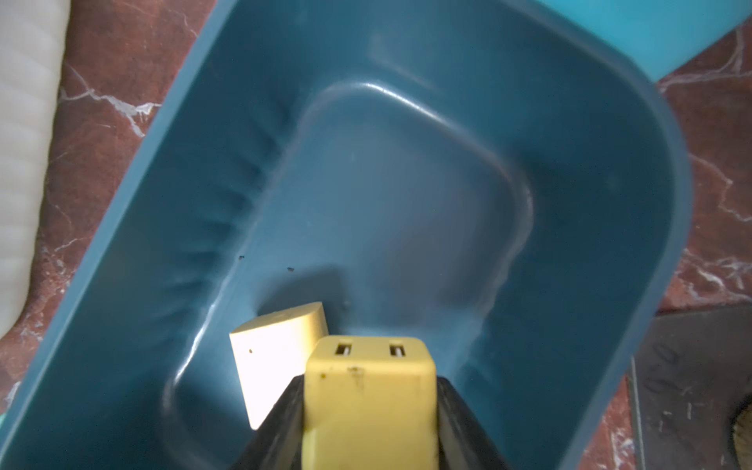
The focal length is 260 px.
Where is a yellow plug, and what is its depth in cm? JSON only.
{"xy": [369, 395], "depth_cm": 7.6}
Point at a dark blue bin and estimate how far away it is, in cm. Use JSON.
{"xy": [424, 163], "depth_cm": 14.5}
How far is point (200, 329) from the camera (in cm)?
14.4
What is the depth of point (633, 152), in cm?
9.2
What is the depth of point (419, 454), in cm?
7.5
